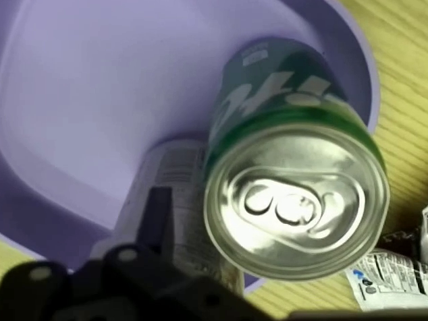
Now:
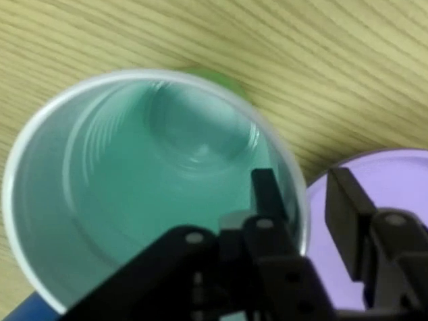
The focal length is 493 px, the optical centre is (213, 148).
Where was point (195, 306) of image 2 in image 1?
on the gripper
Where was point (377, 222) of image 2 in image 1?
on the gripper
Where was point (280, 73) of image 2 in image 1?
out of view
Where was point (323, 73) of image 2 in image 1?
out of view
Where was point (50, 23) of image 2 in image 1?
out of view
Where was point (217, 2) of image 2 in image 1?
out of view
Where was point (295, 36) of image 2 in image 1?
out of view
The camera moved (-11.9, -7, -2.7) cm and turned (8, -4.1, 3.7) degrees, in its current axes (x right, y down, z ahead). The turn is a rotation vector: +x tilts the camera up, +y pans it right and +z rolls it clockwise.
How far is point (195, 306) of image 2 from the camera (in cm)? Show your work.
In image 1: it moves with the camera, so can't triangulate
Estimated depth ~ 11.7 cm
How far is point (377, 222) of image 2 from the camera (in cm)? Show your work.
In image 1: it moves with the camera, so can't triangulate
Estimated depth ~ 12.6 cm
